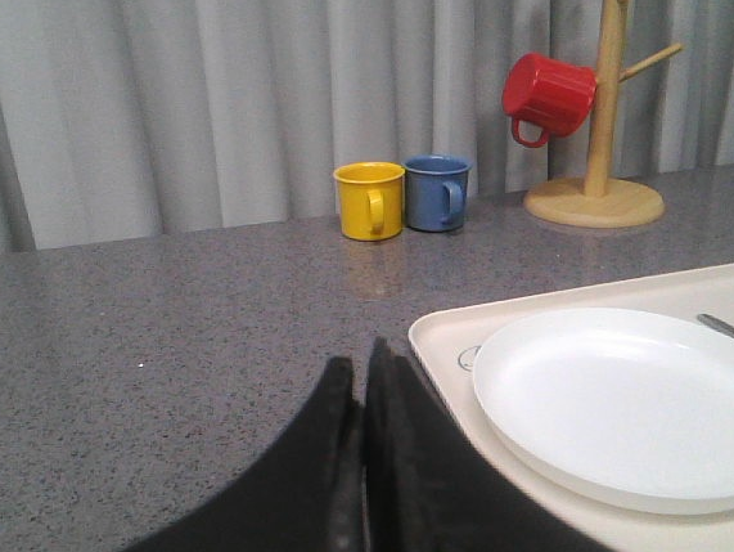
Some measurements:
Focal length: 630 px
| range to the surface at (296, 422) | 9.3 centimetres |
| less depth (the surface at (140, 4) vs the tray at (441, 344)) | the tray at (441, 344) |
| the surface at (234, 431) range from camera | 39.3 centimetres |
| distance from the surface at (483, 444) to the tray at (441, 344) | 11.5 centimetres |
